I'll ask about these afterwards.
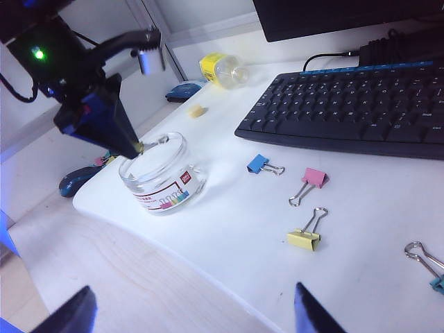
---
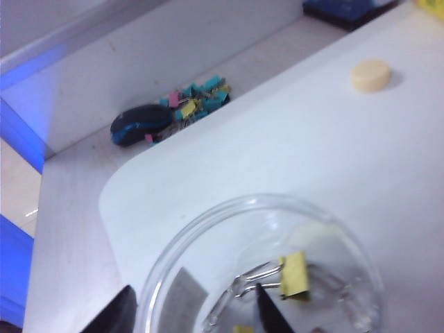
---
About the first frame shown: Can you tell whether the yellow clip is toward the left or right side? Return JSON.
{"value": "right"}

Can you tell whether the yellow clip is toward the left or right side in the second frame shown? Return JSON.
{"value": "right"}

